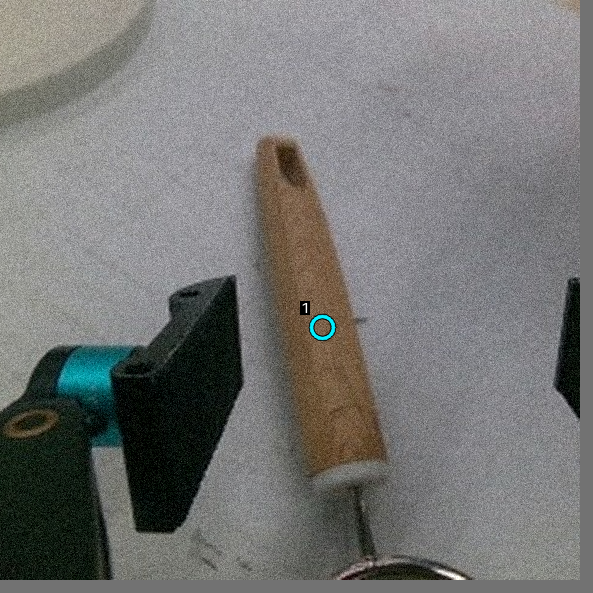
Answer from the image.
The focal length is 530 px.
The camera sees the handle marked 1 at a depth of 0.141 m.
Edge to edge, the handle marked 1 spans 0.020 m.
